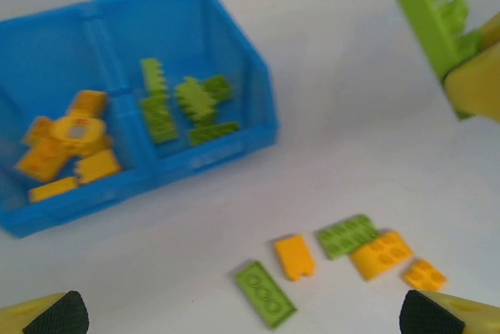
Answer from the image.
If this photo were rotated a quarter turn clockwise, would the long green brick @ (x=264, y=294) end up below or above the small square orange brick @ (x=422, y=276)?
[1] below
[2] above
2
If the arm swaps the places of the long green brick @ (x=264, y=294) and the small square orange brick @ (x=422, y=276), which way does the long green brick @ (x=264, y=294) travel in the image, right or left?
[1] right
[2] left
1
